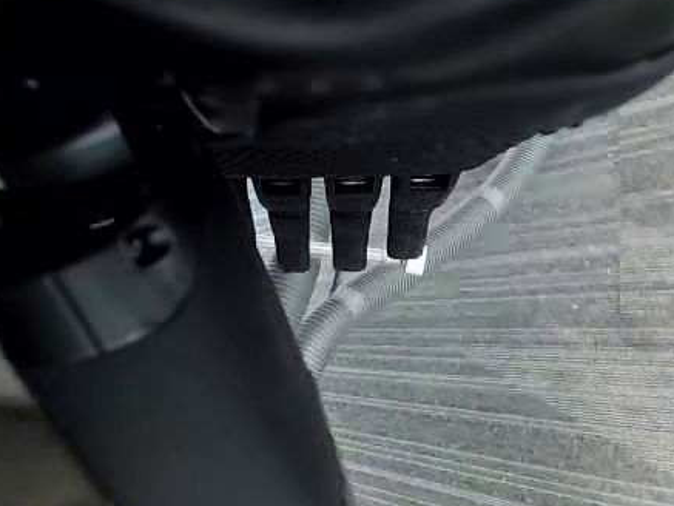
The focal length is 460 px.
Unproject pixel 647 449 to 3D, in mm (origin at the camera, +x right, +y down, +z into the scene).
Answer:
(346, 221, 517)

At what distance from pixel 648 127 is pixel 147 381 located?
2.185 ft

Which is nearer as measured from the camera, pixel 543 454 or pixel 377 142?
pixel 377 142

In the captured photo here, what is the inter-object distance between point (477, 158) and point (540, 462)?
619mm

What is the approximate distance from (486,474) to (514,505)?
4.9cm

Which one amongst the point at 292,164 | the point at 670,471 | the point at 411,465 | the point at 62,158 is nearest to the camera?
the point at 62,158

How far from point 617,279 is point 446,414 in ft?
0.932

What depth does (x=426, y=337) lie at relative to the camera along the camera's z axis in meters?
0.707

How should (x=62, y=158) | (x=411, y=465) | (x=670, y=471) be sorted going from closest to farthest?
(x=62, y=158), (x=670, y=471), (x=411, y=465)

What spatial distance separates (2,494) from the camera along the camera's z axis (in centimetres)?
10.9

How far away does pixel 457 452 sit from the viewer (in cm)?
64.8

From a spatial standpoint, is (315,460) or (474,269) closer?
(315,460)

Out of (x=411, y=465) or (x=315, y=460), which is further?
(x=411, y=465)

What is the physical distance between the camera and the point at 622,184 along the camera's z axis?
0.581 m

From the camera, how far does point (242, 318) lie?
0.053 meters

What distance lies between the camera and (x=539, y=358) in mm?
603

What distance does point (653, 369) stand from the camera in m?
0.527

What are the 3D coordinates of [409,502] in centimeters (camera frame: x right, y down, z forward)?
(10.9, 38.0, 68.1)

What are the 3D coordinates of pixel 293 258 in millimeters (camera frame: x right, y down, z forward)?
(-16, 2, 159)

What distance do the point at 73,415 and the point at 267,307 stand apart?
0.080 ft

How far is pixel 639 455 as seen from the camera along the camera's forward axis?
1.704ft

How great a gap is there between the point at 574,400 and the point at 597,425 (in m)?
0.036

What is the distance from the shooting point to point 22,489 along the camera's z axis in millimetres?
96
